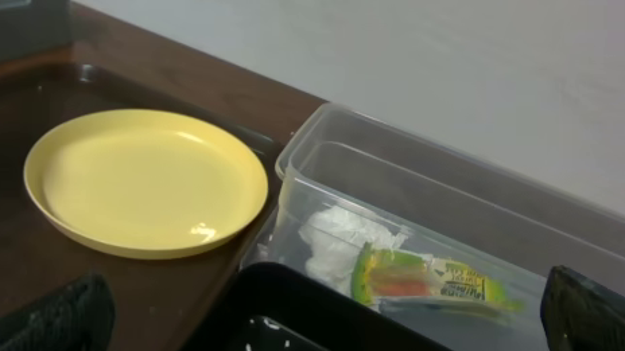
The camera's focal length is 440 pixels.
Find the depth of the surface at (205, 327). 9.9 inches
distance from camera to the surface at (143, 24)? 25.7 inches
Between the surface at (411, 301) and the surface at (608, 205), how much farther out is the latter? 10.4 inches
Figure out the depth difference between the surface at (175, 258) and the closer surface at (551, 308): 8.7 inches
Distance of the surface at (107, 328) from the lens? 3.9 inches
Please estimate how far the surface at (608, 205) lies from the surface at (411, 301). 16.6 inches
